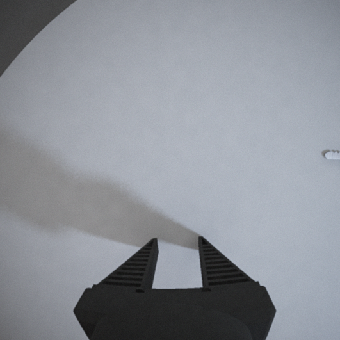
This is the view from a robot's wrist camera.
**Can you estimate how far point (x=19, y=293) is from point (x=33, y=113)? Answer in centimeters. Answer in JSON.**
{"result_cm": 27.6}

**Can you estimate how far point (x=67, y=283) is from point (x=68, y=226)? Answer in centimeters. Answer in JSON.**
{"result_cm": 8.2}

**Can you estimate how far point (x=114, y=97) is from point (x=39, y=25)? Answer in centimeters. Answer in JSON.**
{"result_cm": 124.7}

